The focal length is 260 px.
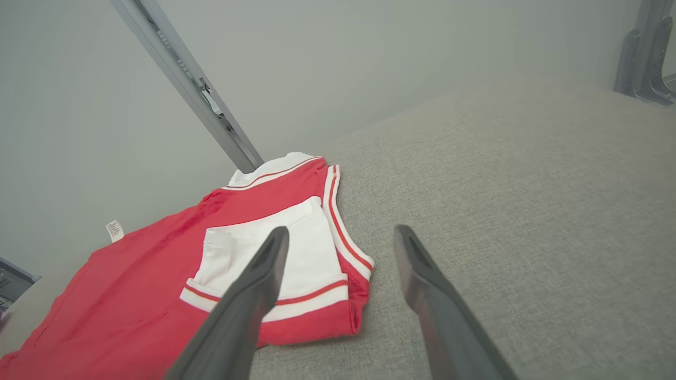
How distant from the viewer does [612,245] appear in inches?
5.64

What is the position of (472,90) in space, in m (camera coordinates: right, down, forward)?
(0.192, -0.139, 0.362)

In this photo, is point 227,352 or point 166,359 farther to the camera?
point 166,359

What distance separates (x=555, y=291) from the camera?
14.0cm

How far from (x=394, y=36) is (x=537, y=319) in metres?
0.58

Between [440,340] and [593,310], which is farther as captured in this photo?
[593,310]

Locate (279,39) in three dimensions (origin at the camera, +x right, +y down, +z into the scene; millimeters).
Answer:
(-123, -323, 557)

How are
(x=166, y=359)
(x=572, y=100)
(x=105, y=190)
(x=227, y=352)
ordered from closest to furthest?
(x=227, y=352) → (x=166, y=359) → (x=572, y=100) → (x=105, y=190)

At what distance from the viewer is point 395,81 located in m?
0.61

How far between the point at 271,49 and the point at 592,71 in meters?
0.77

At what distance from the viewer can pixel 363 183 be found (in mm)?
278

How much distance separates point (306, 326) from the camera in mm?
161

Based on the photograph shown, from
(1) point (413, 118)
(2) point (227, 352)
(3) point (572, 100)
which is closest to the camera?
(2) point (227, 352)

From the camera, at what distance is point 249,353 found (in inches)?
2.79

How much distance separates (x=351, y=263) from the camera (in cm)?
19.5

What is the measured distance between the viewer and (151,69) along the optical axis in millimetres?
569

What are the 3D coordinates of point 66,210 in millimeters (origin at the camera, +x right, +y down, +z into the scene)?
(-847, 69, 778)

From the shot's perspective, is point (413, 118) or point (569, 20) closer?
point (413, 118)

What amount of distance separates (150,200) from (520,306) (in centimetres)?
91.3

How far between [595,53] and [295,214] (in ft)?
2.62

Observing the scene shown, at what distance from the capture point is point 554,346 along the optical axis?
0.404ft

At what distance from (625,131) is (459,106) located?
16.7 centimetres

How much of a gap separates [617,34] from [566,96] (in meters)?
0.54
